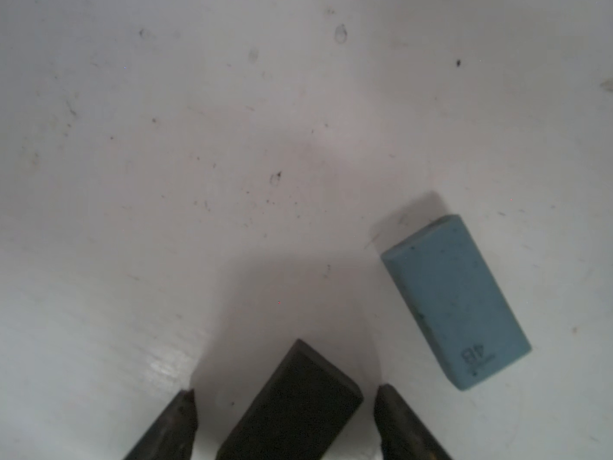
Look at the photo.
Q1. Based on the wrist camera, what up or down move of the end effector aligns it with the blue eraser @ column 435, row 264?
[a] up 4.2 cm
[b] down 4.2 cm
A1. [a] up 4.2 cm

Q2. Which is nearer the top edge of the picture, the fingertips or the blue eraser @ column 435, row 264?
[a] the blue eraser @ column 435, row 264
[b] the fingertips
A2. [a] the blue eraser @ column 435, row 264

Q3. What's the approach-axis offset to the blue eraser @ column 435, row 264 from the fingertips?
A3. 1.1 cm

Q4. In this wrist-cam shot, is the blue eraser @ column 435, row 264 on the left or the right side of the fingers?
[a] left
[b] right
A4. [b] right

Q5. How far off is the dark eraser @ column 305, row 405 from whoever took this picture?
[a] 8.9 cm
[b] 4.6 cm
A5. [a] 8.9 cm

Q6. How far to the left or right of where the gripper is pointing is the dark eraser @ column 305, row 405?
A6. right 0.7 cm

